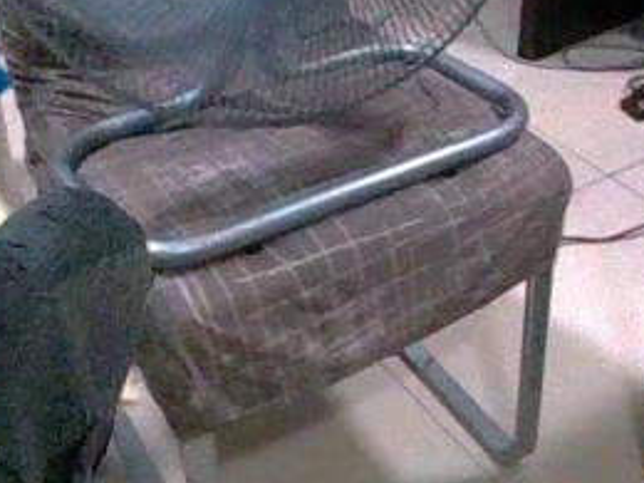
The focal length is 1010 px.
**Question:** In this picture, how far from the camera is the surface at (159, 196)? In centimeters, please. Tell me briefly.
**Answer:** Seen from the camera, the surface at (159, 196) lies at a depth of 79.6 centimeters.

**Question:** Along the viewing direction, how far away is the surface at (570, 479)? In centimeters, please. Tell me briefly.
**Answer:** The z-distance from the camera to the surface at (570, 479) is 100.7 centimeters.

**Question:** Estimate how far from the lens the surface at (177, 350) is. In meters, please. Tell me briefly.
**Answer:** Relative to the camera, the surface at (177, 350) sits at a depth of 0.726 meters.

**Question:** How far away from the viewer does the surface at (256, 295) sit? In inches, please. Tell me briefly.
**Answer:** The surface at (256, 295) sits 29.0 inches from the camera.

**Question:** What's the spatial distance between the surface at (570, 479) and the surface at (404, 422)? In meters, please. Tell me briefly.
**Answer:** Taking depth into account, the surface at (570, 479) and the surface at (404, 422) are 0.179 meters apart.

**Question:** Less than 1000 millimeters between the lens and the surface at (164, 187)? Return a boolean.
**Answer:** true

